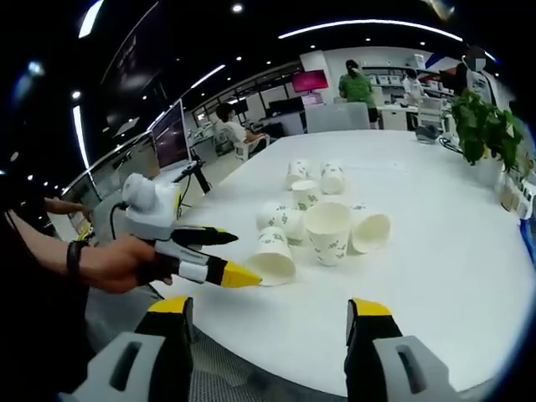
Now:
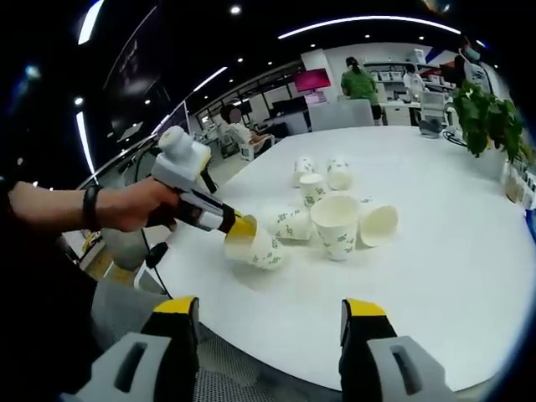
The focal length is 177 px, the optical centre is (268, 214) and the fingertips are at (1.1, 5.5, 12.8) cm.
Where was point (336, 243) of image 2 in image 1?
[327, 249]
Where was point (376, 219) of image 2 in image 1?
[368, 226]
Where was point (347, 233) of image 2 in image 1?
[338, 240]
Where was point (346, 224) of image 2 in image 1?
[338, 231]
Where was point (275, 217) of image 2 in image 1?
[267, 220]
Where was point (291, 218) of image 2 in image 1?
[283, 221]
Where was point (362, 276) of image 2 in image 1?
[353, 282]
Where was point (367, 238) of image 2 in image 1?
[358, 244]
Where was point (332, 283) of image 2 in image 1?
[323, 288]
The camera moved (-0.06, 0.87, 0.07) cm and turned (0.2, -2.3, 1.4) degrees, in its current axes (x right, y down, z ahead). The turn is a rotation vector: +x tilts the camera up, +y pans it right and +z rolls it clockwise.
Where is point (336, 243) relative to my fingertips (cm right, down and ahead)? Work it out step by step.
Same point in image 1: (327, 249)
Lens distortion: small
With the camera's turn undone = (327, 249) rotated by (-0.2, 2.3, -1.4) degrees = (336, 249)
Disparity in y = 249 − 243 = 6 px, too small to triangulate
Depth ≈ 23.9 cm
Right of the camera ≈ 9.8 cm
Down from the camera ≈ 4.1 cm
Offset = (right, down, depth) − fingertips = (9.8, 4.1, 23.9) − (1.1, 5.5, 12.8) = (8.7, -1.4, 11.1) cm
Would the fingertips close on that exact spot? no
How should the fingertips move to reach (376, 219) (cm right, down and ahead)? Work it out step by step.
Same point in image 1: (368, 226)
Lens distortion: too large to triangulate
Depth ≈ 23.6 cm
Right of the camera ≈ 16.6 cm
Down from the camera ≈ 0.6 cm
Offset = (right, down, depth) − fingertips = (16.6, 0.6, 23.6) − (1.1, 5.5, 12.8) = (15.5, -4.9, 10.8) cm
Would the fingertips close on that exact spot? no
